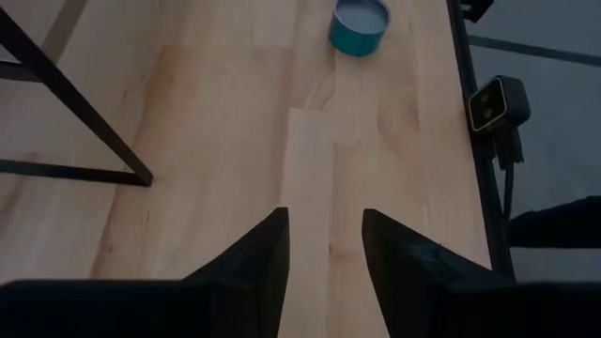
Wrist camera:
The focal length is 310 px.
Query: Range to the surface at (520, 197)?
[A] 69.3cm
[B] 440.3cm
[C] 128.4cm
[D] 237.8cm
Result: [C] 128.4cm
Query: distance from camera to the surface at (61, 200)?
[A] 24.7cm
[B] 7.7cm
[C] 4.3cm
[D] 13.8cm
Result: [A] 24.7cm
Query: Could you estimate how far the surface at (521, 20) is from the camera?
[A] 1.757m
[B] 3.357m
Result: [A] 1.757m
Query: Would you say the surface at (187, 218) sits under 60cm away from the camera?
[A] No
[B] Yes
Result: [B] Yes
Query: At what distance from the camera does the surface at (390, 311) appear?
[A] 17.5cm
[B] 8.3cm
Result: [B] 8.3cm
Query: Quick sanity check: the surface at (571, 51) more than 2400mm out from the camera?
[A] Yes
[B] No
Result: [B] No
